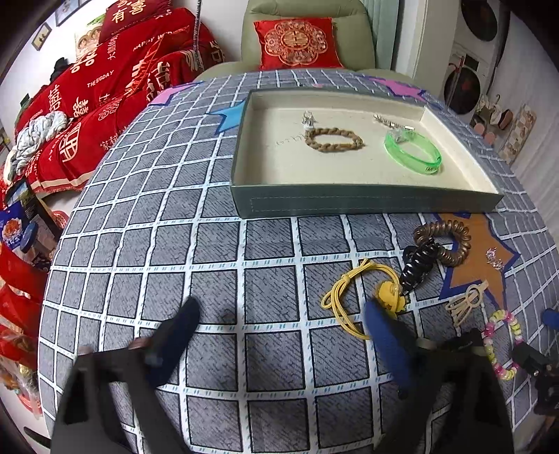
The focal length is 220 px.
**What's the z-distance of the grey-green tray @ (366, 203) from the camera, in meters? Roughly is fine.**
Looks like 0.15 m.

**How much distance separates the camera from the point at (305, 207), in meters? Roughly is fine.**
Somewhere near 0.16 m.

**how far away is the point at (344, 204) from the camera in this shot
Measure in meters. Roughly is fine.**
Close to 0.16 m.

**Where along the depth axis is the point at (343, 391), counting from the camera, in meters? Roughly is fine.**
Depth: 0.10 m.

